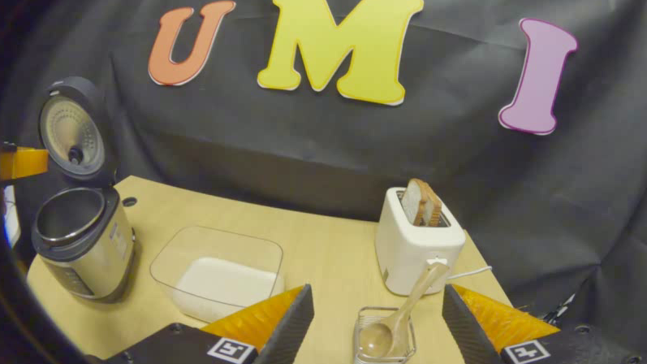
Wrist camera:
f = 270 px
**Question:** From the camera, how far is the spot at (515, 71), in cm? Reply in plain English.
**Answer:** The camera sees the spot at (515, 71) at a depth of 45.6cm.

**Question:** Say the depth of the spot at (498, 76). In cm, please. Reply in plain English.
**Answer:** The depth of the spot at (498, 76) is 47.9cm.

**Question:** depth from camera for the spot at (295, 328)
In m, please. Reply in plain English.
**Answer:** Measured from the camera, the spot at (295, 328) is 0.108m away.

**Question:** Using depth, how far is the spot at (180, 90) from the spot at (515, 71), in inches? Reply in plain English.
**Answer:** The spot at (180, 90) and the spot at (515, 71) sit about 36.1in from each other.

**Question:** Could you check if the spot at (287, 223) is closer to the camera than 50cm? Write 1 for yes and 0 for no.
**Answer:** 0

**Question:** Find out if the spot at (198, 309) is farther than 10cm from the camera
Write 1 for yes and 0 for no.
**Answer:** 1

